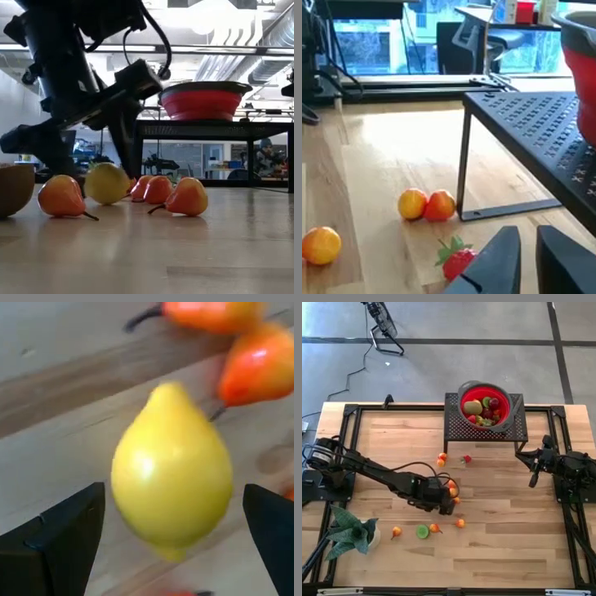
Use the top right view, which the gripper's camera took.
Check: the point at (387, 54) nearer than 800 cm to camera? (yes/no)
yes
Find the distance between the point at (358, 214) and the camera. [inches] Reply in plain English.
The camera is separated from the point at (358, 214) by 16.4 in.
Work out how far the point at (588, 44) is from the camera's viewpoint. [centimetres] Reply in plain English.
The point at (588, 44) is at a depth of 19.7 cm.
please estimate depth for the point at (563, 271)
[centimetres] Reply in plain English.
Looking through the camera, the point at (563, 271) is about 7.4 cm away.
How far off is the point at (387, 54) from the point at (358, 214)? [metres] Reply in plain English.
Measured point to point, the point at (358, 214) and the point at (387, 54) are 3.400 m apart.
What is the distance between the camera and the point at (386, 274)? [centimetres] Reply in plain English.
The point at (386, 274) appears at a camera distance of 33.5 cm.
